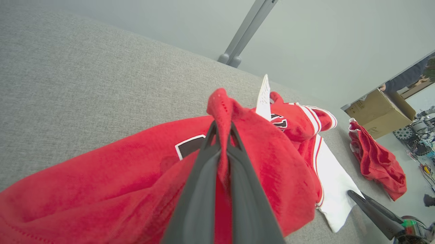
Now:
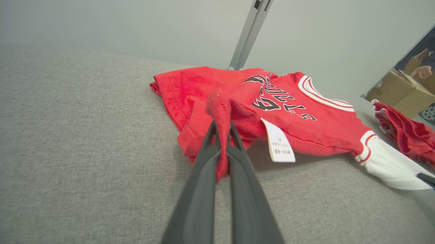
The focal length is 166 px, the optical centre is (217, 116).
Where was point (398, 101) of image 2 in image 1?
[376, 117]
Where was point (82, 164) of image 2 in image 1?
[45, 151]
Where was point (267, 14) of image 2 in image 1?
[274, 6]
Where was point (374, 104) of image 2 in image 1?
[351, 123]
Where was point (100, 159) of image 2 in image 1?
[64, 148]
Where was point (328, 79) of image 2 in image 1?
[318, 84]
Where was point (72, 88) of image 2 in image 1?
[44, 60]
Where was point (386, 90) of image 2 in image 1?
[368, 105]
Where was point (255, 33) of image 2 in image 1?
[257, 24]
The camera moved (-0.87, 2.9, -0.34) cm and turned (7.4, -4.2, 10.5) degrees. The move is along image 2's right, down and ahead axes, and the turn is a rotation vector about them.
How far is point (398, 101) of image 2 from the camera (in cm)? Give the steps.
Match in image 1: (376, 117)
Lens distortion: too large to triangulate
Depth ≈ 79.5 cm
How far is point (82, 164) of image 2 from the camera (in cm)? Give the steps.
Match in image 1: (45, 151)
Lens distortion: too large to triangulate
Depth ≈ 13.4 cm
